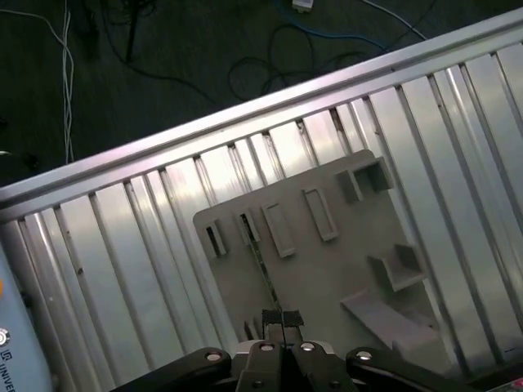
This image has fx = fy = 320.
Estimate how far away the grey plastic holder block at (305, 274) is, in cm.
34.5
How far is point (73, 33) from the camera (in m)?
1.19
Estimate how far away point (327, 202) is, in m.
0.35
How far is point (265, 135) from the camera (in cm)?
36.0
